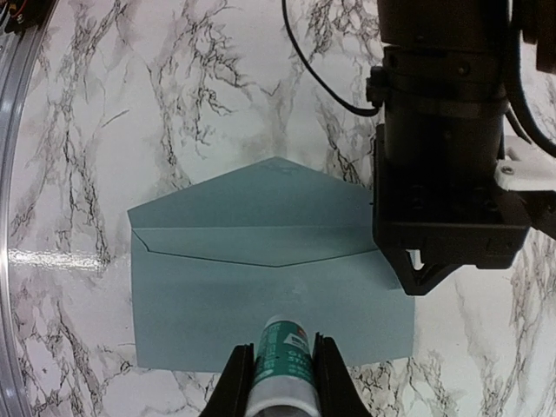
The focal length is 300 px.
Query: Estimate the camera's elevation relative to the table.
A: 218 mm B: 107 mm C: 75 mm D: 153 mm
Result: A
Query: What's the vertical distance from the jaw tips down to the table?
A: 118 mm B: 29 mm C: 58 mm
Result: A
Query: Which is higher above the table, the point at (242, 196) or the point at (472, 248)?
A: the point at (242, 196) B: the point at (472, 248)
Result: B
